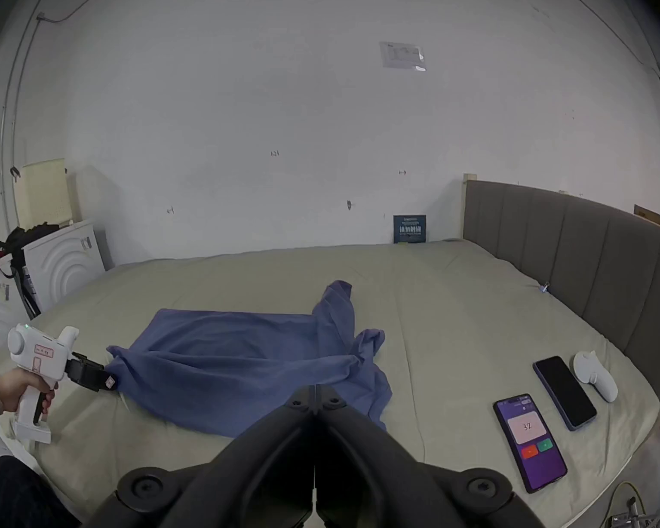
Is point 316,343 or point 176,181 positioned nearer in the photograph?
point 316,343

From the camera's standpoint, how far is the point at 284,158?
1.107 metres

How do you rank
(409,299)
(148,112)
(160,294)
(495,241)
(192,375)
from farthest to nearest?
1. (148,112)
2. (495,241)
3. (160,294)
4. (409,299)
5. (192,375)

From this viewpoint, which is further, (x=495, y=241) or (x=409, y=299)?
(x=495, y=241)

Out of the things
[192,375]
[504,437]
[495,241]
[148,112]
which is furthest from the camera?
[148,112]

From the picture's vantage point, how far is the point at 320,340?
435 millimetres

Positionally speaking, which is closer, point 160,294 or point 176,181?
point 160,294

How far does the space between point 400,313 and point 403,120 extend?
97.7 centimetres

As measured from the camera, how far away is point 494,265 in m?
0.732

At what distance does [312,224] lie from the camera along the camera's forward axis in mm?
1215

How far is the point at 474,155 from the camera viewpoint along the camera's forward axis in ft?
3.548

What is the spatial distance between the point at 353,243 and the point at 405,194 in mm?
368

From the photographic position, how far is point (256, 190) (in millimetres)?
1154

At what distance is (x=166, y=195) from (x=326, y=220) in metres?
0.913

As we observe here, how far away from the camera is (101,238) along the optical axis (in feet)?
3.962

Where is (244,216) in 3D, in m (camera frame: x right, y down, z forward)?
(-0.439, -0.253, 1.193)

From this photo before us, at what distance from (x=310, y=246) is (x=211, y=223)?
55.3 centimetres

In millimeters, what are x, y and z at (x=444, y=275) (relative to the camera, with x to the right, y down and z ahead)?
(363, 31, 723)

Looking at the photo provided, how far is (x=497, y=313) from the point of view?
495 millimetres

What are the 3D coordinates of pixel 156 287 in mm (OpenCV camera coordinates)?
(-667, 77, 780)

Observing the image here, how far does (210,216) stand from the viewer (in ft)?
3.907

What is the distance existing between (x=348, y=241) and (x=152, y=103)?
1.396m

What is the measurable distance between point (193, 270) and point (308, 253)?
0.506 metres
